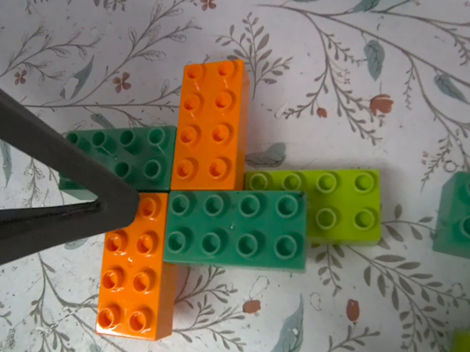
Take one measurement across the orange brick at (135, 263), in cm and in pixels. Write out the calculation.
Physical size ≈ 3.6 cm
Endpoints: (103, 260), (176, 268)
Apparent size = √((176 - 103)² + (268 - 260)²) = 73 px
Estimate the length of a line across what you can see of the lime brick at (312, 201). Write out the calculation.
Physical size ≈ 3.2 cm
Endpoints: (312, 170), (312, 241)
Apparent size = 241 - 170 = 71 px
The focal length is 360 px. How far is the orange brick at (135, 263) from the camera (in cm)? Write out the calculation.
Depth = focal length · physical size / apparent size = 360 · 3.6 / 73 = 17.8 cm
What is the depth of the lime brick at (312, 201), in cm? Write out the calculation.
Depth = focal length · physical size / apparent size = 360 · 3.2 / 71 = 16.2 cm
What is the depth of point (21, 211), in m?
0.139
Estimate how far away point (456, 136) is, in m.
0.182
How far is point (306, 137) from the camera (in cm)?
20.2
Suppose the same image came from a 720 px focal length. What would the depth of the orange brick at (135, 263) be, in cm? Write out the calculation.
Depth = focal length · physical size / apparent size = 720 · 3.6 / 73 = 35.5 cm
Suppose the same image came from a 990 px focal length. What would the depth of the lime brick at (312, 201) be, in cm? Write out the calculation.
Depth = focal length · physical size / apparent size = 990 · 3.2 / 71 = 44.6 cm
